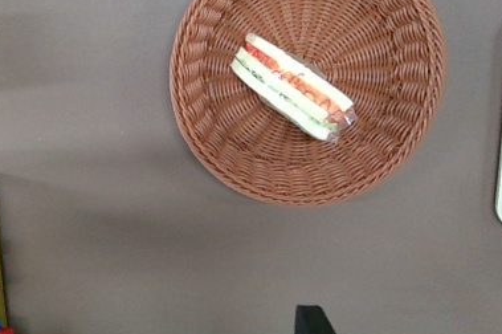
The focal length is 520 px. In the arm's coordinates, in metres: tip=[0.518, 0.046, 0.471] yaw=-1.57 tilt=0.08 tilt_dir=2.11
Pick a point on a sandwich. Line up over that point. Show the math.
Sandwich: pixel (293, 86)
Where the gripper would land: (198, 116)
Gap right in the picture: about 0.099 m
Gap up in the picture: about 0.038 m
Picture right, in the arm's axes = (cos(yaw), sin(yaw)) = (cos(-1.57), sin(-1.57)) = (0.001, -1.000)
Picture up, in the arm's axes = (-sin(yaw), cos(yaw)) = (1.000, 0.001)
Move = gap right * picture right + gap up * picture up = 0.099 * (0.001, -1.000) + 0.038 * (1.000, 0.001) = (0.038, -0.099) m
New position = tip + move = (0.518, 0.046) + (0.038, -0.099) = (0.556, -0.053) m
Length of the move = sqrt(0.038^2 + (-0.099)^2) = 0.106 m
Lined up before moving (within 0.02 m)? 0.106 >= 0.02, so no
